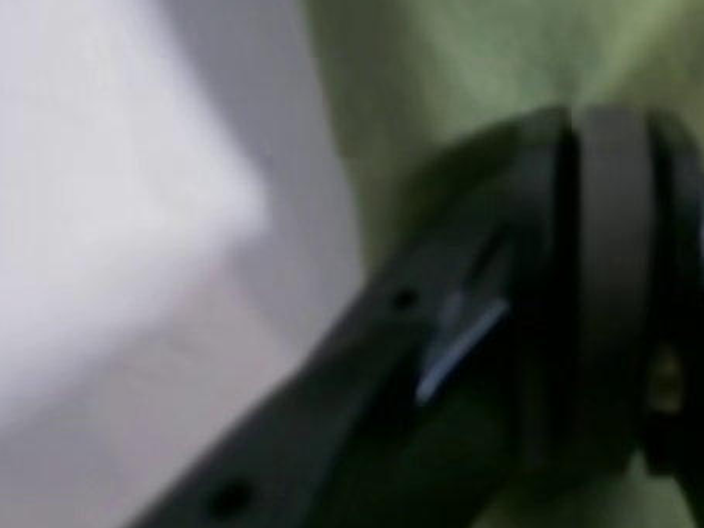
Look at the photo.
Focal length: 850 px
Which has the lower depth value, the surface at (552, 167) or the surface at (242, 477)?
The surface at (242, 477), I think.
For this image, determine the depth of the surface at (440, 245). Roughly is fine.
95 millimetres, roughly.
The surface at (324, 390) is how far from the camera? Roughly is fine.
The depth is 77 millimetres.
